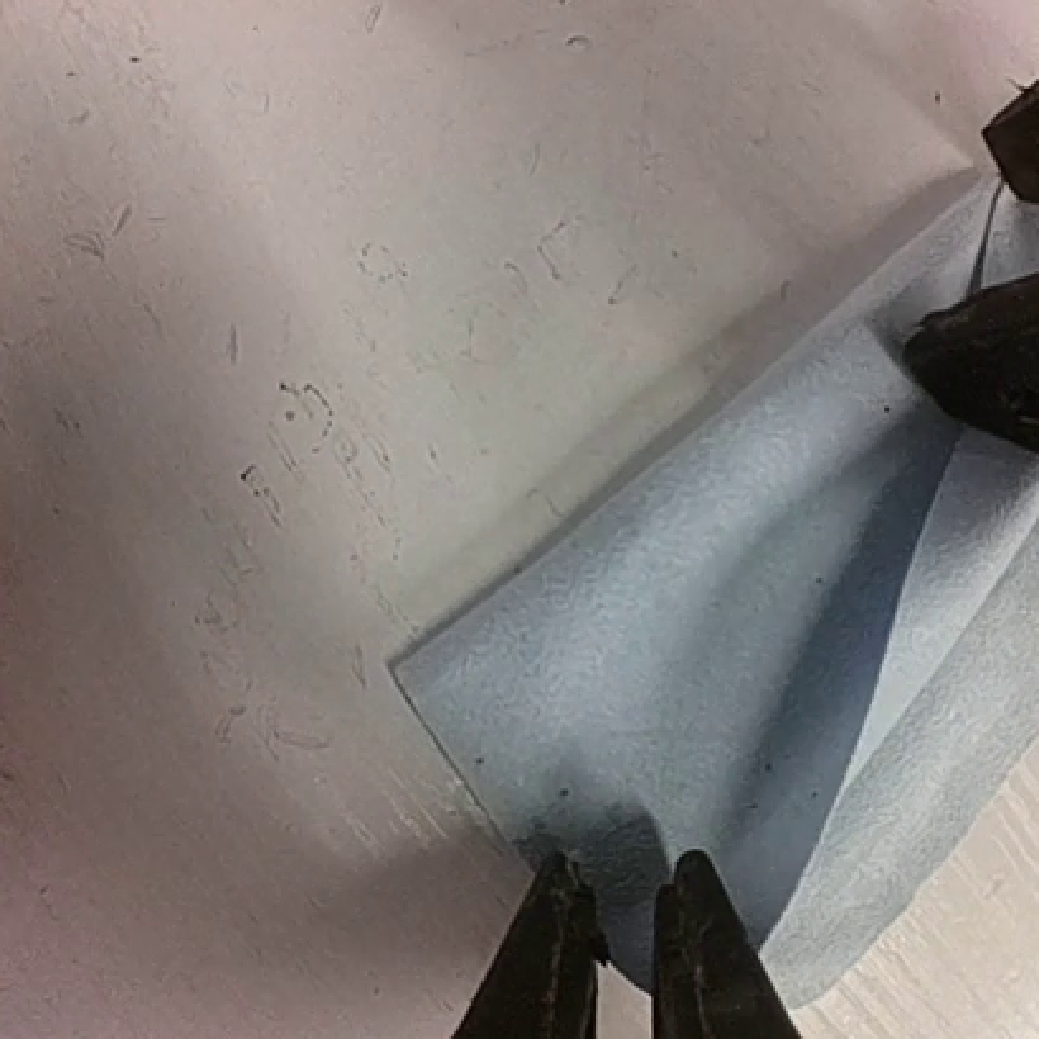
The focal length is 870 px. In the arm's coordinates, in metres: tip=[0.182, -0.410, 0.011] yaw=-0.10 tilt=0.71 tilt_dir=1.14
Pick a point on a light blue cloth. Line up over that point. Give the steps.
Light blue cloth: at (802, 639)
Spot straight below the gripper: (620, 886)
Gap right in the picture ≈ 0.023 m
Gap up in the picture ≈ 0.030 m
Picture right, in the arm's axes = (cos(yaw), sin(yaw)) = (cos(-0.10), sin(-0.10)) = (0.995, -0.100)
Picture up, in the arm's axes = (-sin(yaw), cos(yaw)) = (0.100, 0.995)
Move = gap right · picture right + gap up · picture up = 0.023 · (0.995, -0.100) + 0.030 · (0.100, 0.995) = (0.026, 0.028) m
New position = tip + move = (0.182, -0.410) + (0.026, 0.028) = (0.208, -0.382) m
Distance to move = √(0.026² + 0.028²) = 0.038 m
Lined up to begin with (within 0.02 m)? 0.038 ≥ 0.02, so no
